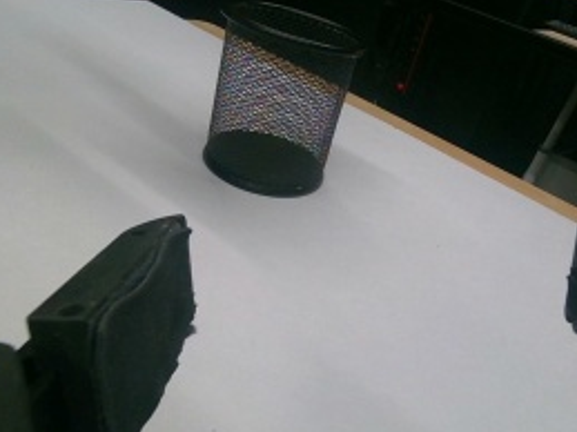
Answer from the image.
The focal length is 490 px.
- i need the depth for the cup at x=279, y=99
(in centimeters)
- 27.5 centimeters.
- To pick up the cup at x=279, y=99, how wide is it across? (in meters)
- 0.075 meters.
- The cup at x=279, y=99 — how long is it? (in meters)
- 0.125 meters.
